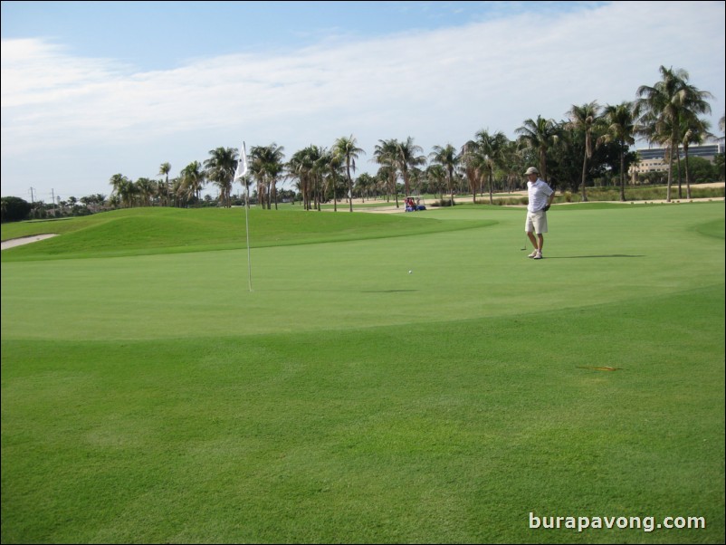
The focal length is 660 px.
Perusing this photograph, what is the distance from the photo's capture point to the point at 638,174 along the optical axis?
9.48 m

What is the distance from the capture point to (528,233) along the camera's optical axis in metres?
13.2

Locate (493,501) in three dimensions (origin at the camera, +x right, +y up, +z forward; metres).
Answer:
(0.63, -1.09, 3.16)

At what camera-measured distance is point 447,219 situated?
125 feet

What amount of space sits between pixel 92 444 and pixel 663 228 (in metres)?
12.0

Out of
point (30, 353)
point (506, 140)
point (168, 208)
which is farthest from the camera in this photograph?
point (168, 208)

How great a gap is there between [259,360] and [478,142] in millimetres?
6480

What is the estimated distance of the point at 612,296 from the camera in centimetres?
843

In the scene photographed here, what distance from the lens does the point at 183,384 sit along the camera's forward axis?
5.39 metres

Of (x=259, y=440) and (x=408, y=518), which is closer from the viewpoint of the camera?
(x=408, y=518)

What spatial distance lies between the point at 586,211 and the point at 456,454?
42.0ft

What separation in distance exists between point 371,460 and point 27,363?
393cm

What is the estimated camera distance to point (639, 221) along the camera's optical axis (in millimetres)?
15172

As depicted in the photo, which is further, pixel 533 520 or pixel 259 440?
pixel 259 440

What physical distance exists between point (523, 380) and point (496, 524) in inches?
86.7

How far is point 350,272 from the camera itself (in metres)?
13.5

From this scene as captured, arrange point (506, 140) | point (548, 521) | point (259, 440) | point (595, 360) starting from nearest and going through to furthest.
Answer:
point (548, 521), point (259, 440), point (595, 360), point (506, 140)

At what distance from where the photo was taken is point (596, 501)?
10.2 ft

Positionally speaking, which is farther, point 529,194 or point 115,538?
point 529,194

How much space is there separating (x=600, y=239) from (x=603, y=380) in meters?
11.2

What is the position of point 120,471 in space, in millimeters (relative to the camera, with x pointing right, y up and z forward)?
(-1349, -1107, 3676)

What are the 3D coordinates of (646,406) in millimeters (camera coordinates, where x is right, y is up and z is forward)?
(1845, -874, 4289)

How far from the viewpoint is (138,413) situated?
463 cm
